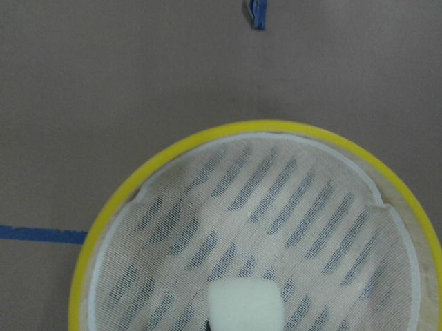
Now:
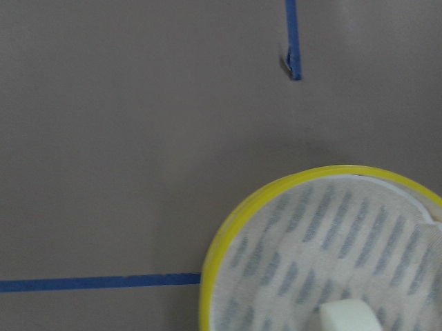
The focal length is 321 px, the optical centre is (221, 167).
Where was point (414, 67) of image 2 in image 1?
[393, 38]
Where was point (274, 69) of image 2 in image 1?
[234, 12]
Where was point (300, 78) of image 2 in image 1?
[262, 27]
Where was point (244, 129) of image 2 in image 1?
[186, 75]
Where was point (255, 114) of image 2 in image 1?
[202, 59]
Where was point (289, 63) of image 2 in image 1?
[253, 9]
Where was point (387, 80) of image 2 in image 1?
[360, 47]
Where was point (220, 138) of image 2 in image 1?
[157, 80]
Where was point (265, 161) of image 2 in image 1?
[206, 116]
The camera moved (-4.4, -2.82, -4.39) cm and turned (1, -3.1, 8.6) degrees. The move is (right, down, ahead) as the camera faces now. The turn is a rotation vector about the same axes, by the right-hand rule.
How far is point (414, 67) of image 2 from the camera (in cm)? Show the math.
Same point in image 1: (393, 38)
Lens distortion: small
Corrected for the turn = (393, 38) rotated by (-1, 3.1, -8.6) degrees = (393, 15)
Shift in y = 15 - 67 = -52 px
Pixels from centre = 15 - 167 = -152 px
Depth = (focal length * move down - pixels from centre * move ahead) / shift = (321 * (-2.82) - (-152) * (-4.39)) / (-52) = (-905.22 - 667.28) / (-52) = -1572.5 / (-52) = 30.2 cm
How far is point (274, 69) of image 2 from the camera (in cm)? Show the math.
Same point in image 1: (234, 12)
Lens distortion: small
Corrected for the turn = (234, 12) rotated by (-1, 3.1, -8.6) degrees = (228, 17)
Shift in y = 17 - 69 = -52 px
Pixels from centre = 17 - 167 = -150 px
Depth = (focal length * move down - pixels from centre * move ahead) / shift = (321 * (-2.82) - (-150) * (-4.39)) / (-52) = (-905.22 - 658.5) / (-52) = -1563.72 / (-52) = 30.1 cm
